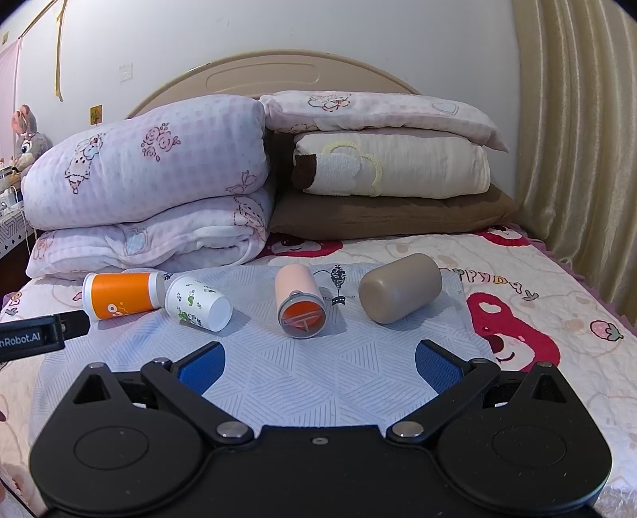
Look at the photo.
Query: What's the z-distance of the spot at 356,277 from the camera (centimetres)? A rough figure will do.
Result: 50 cm
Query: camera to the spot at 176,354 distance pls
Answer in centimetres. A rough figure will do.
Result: 35 cm
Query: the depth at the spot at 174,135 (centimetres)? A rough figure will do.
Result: 45 cm
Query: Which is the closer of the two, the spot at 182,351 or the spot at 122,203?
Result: The spot at 182,351
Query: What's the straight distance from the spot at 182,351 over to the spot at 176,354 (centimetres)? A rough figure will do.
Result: 1 cm
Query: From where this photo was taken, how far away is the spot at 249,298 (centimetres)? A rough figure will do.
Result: 46 cm
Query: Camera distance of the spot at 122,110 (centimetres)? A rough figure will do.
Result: 90 cm
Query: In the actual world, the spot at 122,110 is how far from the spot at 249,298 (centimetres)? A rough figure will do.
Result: 112 cm
